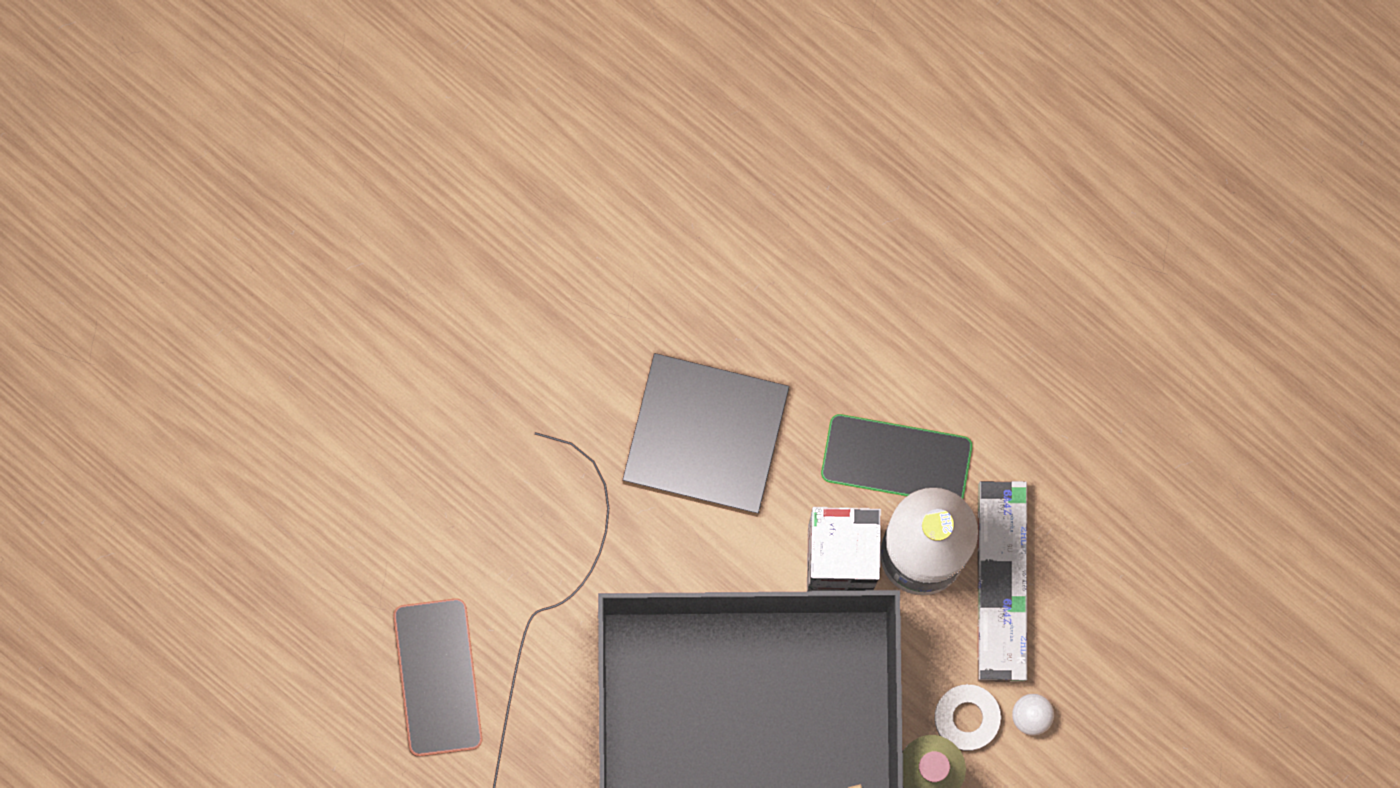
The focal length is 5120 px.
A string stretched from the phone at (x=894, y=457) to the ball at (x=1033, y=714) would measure 0.3 m.
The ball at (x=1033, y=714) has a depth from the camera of 5.3 m.
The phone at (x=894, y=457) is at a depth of 5.3 m.
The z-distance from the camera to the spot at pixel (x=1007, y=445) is 5.3 m.
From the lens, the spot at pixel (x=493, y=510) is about 5.3 m away.
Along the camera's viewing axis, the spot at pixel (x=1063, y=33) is 5.4 m out.
